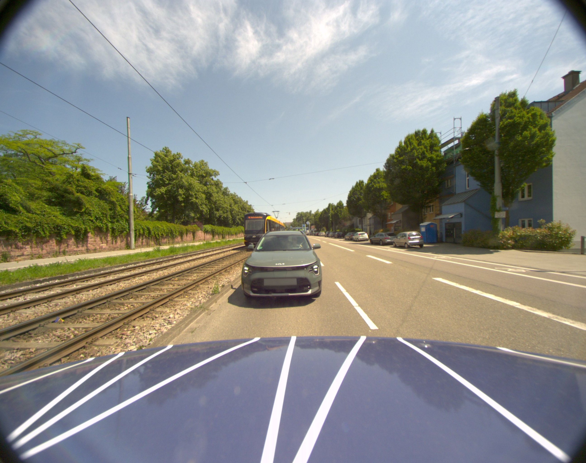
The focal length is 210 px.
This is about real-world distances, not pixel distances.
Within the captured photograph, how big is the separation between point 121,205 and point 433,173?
99.5ft

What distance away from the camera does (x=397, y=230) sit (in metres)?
28.5

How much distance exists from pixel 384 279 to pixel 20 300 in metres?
10.6

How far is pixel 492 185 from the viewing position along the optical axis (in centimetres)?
1554

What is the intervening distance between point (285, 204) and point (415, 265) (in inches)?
938

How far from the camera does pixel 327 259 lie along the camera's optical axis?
12.1 metres

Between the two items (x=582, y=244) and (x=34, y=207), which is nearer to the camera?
(x=34, y=207)

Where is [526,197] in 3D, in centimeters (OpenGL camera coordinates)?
(1808, 284, -1602)

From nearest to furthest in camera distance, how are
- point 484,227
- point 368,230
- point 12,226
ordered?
point 12,226 → point 484,227 → point 368,230

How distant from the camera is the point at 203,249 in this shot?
19019 millimetres

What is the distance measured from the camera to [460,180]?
69.0 feet

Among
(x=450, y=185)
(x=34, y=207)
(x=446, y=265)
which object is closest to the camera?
(x=446, y=265)

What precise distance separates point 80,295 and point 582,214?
90.7 ft

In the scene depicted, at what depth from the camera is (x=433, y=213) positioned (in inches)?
1061

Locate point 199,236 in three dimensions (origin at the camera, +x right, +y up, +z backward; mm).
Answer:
(-15359, -388, -33280)

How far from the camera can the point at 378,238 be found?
24.7 meters

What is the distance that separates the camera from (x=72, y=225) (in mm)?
13375

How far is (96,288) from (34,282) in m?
1.94

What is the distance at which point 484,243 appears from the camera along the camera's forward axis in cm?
1518

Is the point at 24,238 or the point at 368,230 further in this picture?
the point at 368,230

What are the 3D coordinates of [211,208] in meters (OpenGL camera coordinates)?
(-18.13, 5.61, -45.29)

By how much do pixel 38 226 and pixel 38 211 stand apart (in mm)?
1102

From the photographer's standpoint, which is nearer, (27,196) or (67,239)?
(27,196)
